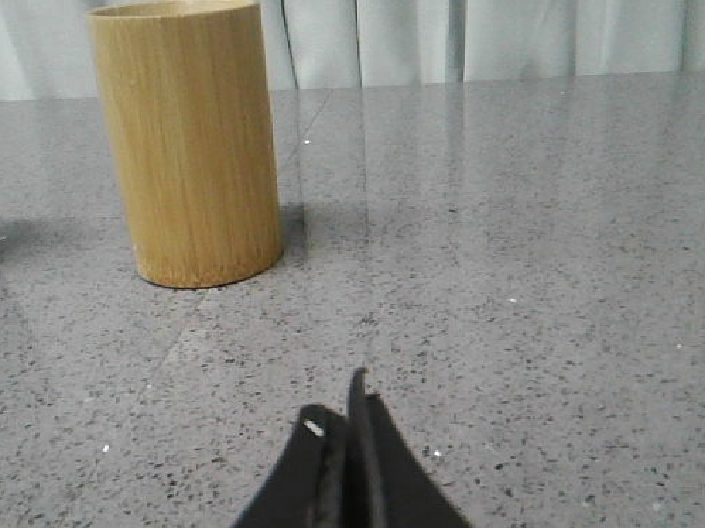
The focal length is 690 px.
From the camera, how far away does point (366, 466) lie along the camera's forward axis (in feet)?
0.30

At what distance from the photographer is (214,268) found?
0.34 m

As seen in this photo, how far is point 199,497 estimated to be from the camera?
0.22m

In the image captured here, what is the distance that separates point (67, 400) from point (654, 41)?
653 millimetres

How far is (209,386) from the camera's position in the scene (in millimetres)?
274

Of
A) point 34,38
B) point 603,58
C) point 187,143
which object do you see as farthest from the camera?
point 34,38

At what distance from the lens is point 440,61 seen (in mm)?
741

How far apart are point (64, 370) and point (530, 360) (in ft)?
0.63

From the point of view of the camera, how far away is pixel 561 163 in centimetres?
48.8

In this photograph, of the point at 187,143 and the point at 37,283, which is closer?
the point at 187,143

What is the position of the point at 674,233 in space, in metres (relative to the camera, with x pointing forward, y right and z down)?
(0.374, 0.169, -0.016)

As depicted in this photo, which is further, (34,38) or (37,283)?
(34,38)

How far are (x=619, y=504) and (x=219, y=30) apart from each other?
0.24 meters

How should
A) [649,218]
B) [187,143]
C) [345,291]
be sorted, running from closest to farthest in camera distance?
[187,143] < [345,291] < [649,218]

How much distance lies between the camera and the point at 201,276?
0.34 m

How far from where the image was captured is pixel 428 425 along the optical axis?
24.5cm

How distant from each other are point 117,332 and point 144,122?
0.10 m

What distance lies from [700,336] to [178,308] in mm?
227

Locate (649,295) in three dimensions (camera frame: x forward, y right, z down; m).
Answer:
(0.316, 0.132, 0.014)

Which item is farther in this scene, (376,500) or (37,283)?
(37,283)

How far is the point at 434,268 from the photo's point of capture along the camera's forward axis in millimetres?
354

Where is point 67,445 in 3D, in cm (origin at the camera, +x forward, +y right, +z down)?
(24.7, -10.2, 6.5)

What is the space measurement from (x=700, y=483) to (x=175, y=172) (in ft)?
0.79
